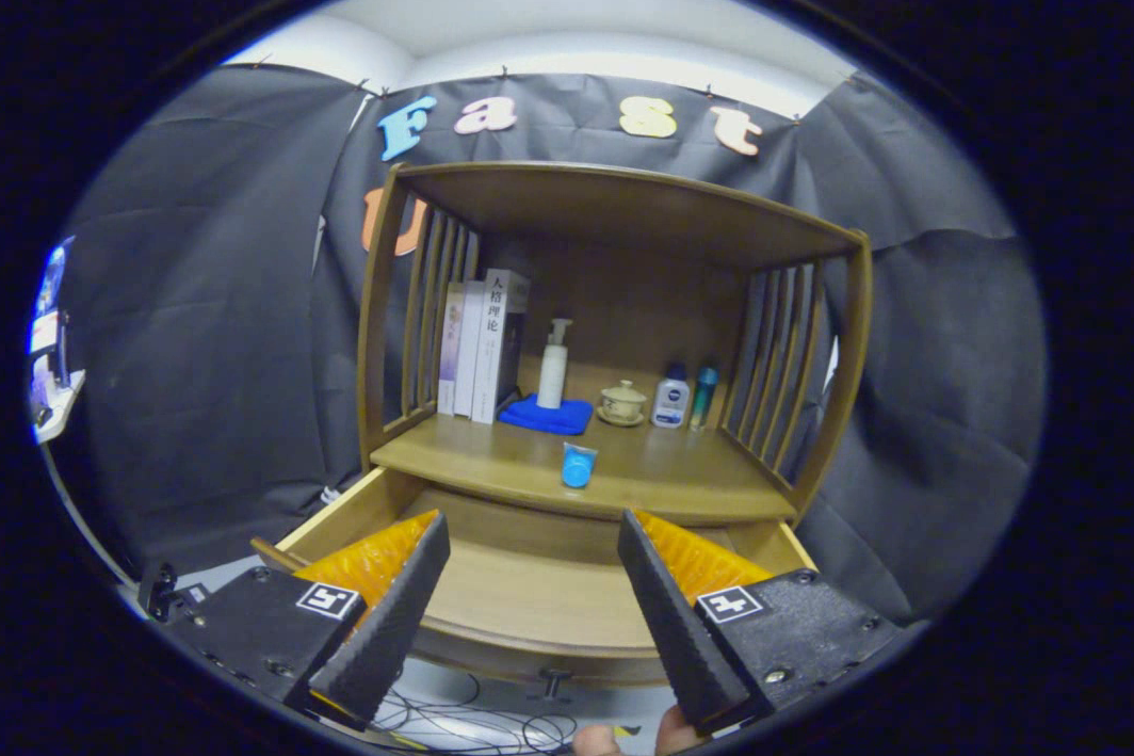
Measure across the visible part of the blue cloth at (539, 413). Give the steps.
Physical span ≈ 13.9 cm
Edges: (506, 409), (589, 420)
Span in the image = √((589 - 506)² + (420 - 409)²) = 84 px
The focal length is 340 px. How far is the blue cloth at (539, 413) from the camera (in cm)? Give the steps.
Distance from the camera = focal length · physical span / span in the image = 340 · 13.9 / 84 = 56.3 cm
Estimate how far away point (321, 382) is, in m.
1.03
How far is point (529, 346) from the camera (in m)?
0.67
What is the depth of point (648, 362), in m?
0.65
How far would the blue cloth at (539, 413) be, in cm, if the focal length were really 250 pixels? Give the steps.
Distance from the camera = focal length · physical span / span in the image = 250 · 13.9 / 84 = 41.4 cm
